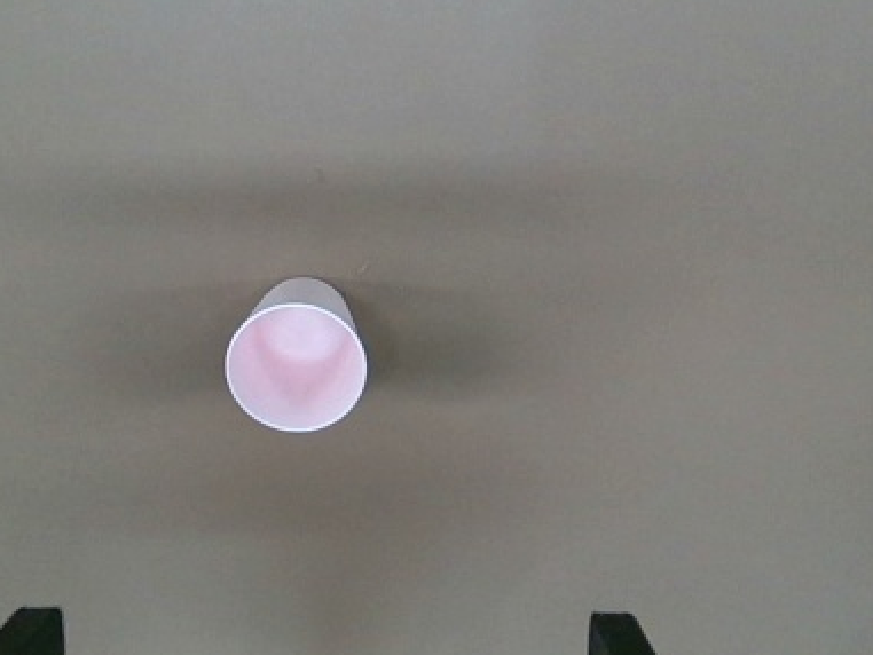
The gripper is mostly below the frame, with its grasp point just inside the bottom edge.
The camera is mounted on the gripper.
Question: can u tell if the pink cup is left or right of gripper
Answer: left

Question: What is the remaining forward travel for the fingers to reach the pink cup in centimetres?
Answer: 39.3 centimeters

